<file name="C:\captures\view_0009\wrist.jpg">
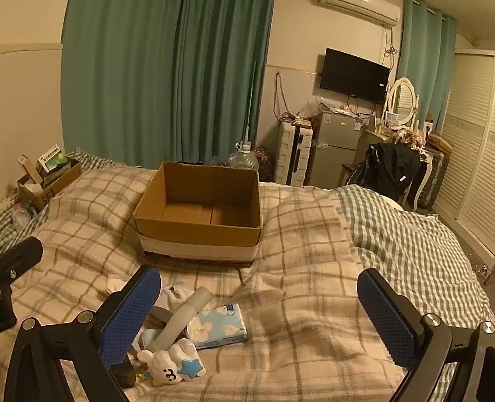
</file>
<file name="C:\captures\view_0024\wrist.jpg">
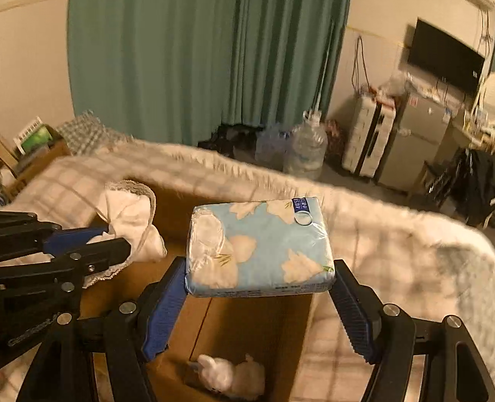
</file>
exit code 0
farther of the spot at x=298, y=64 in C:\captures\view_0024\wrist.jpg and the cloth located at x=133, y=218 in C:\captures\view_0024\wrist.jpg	spot at x=298, y=64 in C:\captures\view_0024\wrist.jpg
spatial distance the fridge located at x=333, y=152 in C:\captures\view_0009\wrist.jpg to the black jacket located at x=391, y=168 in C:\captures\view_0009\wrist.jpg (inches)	30.9
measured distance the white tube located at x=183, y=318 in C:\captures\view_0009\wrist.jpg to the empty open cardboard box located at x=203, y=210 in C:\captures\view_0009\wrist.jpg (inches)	12.6
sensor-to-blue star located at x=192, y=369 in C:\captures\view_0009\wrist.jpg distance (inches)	8.0
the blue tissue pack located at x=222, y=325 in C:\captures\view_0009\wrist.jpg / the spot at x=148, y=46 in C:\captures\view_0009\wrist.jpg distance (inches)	76.3
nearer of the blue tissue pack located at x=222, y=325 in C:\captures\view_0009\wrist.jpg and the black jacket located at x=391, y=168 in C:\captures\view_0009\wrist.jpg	blue tissue pack
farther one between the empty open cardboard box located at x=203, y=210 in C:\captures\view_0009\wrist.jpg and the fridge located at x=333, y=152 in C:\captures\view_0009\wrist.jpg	fridge
